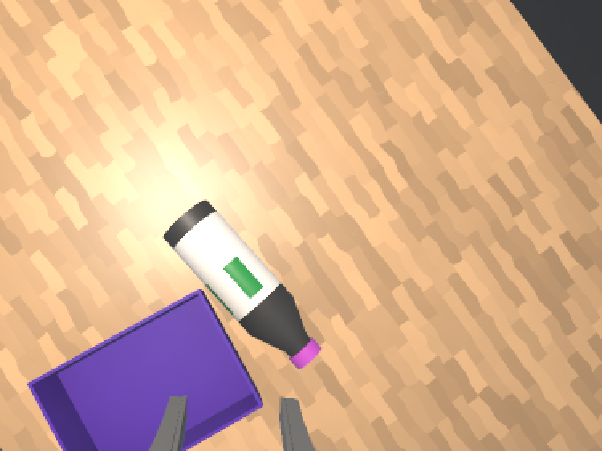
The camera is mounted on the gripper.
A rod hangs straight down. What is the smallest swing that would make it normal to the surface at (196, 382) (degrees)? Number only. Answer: 0
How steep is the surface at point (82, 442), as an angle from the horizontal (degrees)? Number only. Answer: 89
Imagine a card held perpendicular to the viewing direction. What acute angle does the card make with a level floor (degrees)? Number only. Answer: 10
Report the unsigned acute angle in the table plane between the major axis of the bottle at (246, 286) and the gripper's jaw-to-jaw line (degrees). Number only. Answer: 47
